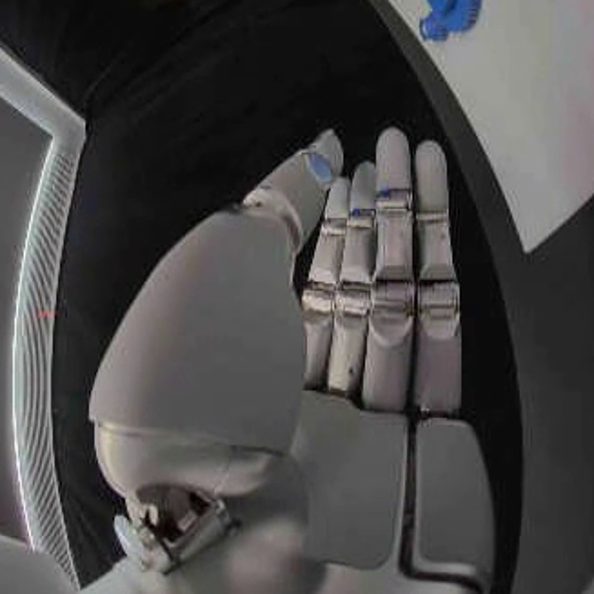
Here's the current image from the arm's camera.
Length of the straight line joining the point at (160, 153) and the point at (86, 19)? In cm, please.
It's about 104.2 centimetres.
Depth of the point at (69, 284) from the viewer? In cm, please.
109.9 centimetres from the camera.
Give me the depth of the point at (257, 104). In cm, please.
Somewhere near 79.0 centimetres.
